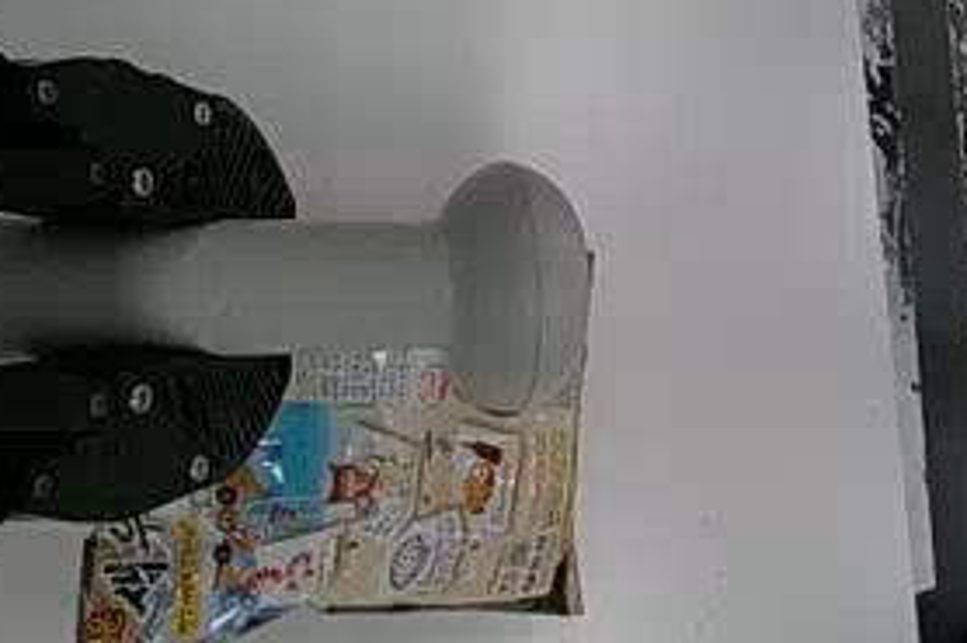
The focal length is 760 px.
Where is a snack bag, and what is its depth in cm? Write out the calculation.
Location: (391, 505)
Edges: (85, 549), (575, 459)
Apparent size = √((575 - 85)² + (549 - 459)²) = 498 px
Real size ≈ 18.6 cm
Depth = focal length · real size / apparent size = 760 · 18.6 / 498 = 28.4 cm
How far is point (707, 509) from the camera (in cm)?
44.4
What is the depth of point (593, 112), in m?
0.432
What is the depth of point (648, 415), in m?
0.427
